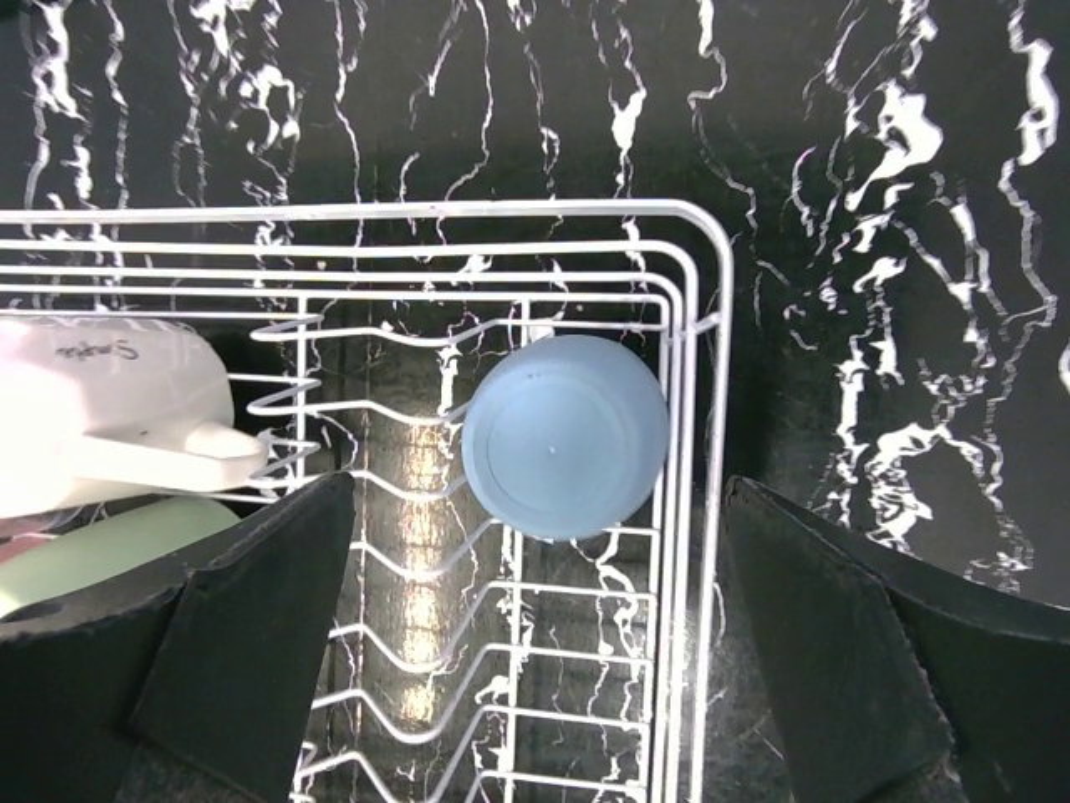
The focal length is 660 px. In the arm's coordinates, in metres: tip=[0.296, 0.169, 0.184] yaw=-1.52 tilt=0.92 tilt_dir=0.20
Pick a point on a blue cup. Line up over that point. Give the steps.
Blue cup: pixel (565, 422)
Spot straight below the gripper: (560, 481)
Error right in the image: about 0.002 m
Error up in the image: about 0.017 m
Image right, in the arm's axes = (cos(yaw), sin(yaw)) = (cos(-1.52), sin(-1.52)) = (0.051, -0.999)
Image up, in the arm's axes = (-sin(yaw), cos(yaw)) = (0.999, 0.051)
Move = error right * image right + error up * image up = 0.002 * (0.051, -0.999) + 0.017 * (0.999, 0.051) = (0.017, -0.001) m
Target = tip + move = (0.296, 0.169) + (0.017, -0.001) = (0.313, 0.168) m
Distance to move = sqrt(0.017^2 + (-0.001)^2) = 0.017 m
Already lined up (within 0.02 m)? 0.017 < 0.02, so yes
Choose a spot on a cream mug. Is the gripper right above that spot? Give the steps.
Cream mug: pixel (117, 405)
Spot straight below the gripper: (560, 481)
Error right in the image: about -0.181 m
Error up in the image: about 0.026 m
Image right, in the arm's axes = (cos(yaw), sin(yaw)) = (cos(-1.52), sin(-1.52)) = (0.051, -0.999)
Image up, in the arm's axes = (-sin(yaw), cos(yaw)) = (0.999, 0.051)
Move = error right * image right + error up * image up = -0.181 * (0.051, -0.999) + 0.026 * (0.999, 0.051) = (0.017, 0.182) m
Target = tip + move = (0.296, 0.169) + (0.017, 0.182) = (0.313, 0.351) m
Distance to move = sqrt(0.017^2 + 0.182^2) = 0.183 m
Lined up (within 0.02 m)? 0.183 >= 0.02, so no
